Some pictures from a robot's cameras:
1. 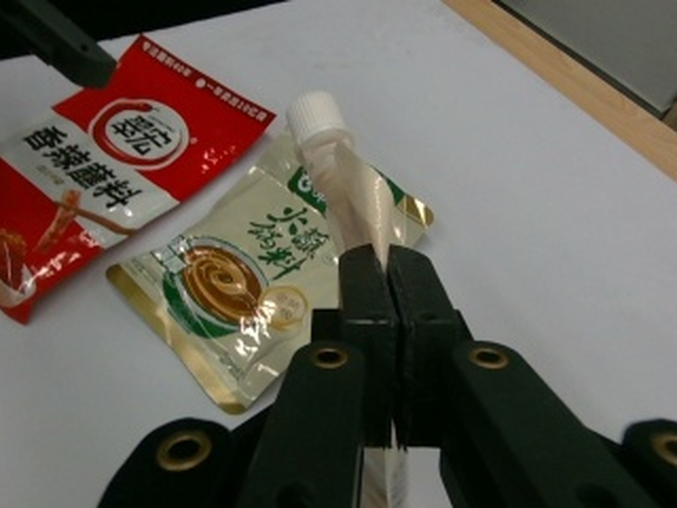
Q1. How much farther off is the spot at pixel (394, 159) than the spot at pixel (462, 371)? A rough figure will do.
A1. The gap is 29 centimetres.

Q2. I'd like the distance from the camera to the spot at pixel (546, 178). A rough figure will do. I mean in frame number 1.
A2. That's 36 centimetres.

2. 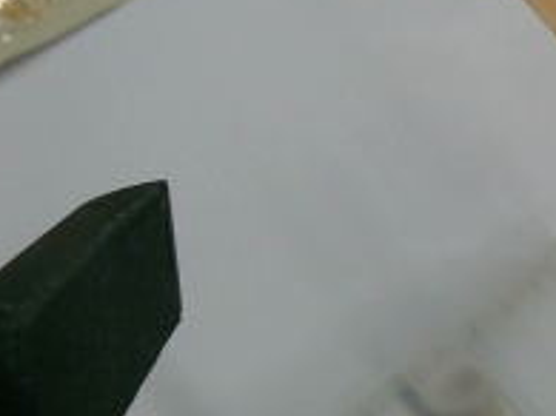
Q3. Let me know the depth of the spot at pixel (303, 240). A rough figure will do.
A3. I'd estimate 33 centimetres.

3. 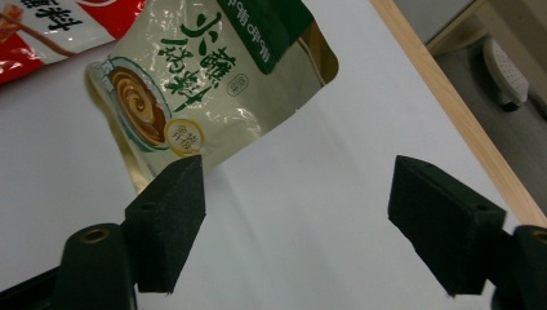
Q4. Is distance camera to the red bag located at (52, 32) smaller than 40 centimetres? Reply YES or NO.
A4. YES

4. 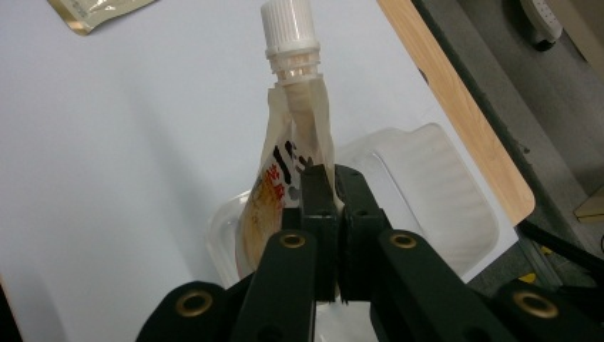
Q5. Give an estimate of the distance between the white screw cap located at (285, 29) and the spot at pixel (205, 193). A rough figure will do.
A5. I'd say 24 centimetres.

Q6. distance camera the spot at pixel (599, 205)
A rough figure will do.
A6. Close to 126 centimetres.

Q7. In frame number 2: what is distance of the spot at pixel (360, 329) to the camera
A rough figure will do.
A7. I'd estimate 31 centimetres.

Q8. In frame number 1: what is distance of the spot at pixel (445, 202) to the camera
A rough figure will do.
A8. I'd estimate 34 centimetres.

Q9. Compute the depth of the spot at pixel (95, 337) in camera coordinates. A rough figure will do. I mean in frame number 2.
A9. Depth: 8 centimetres.

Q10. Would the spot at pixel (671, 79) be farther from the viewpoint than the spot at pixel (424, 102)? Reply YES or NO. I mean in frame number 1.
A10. YES

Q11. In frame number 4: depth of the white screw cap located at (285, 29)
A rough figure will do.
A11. 10 centimetres, roughly.

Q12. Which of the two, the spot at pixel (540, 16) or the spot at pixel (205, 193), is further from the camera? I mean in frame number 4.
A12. It's the spot at pixel (540, 16).

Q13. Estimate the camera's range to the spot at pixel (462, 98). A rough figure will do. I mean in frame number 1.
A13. It's 41 centimetres away.

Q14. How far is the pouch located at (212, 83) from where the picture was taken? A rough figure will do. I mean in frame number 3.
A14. The depth is 18 centimetres.

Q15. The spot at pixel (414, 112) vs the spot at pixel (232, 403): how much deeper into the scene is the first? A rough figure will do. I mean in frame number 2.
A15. Something like 9 centimetres.

